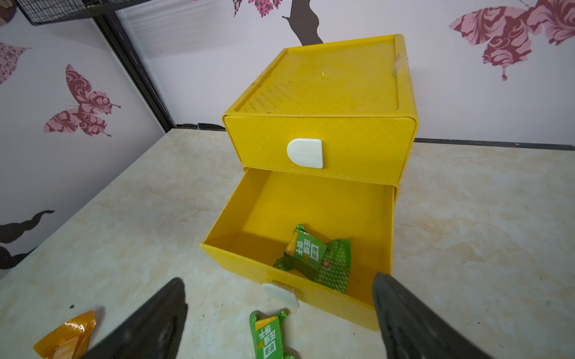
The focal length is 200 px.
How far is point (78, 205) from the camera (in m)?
0.57
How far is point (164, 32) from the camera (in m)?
0.57
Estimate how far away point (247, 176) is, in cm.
28.6
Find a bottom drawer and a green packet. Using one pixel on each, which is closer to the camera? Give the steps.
Bottom drawer: pixel (340, 208), depth ≈ 27.9 cm
Green packet: pixel (330, 273), depth ≈ 21.4 cm
Compare the depths: 21.4 < 27.9
Answer: green packet
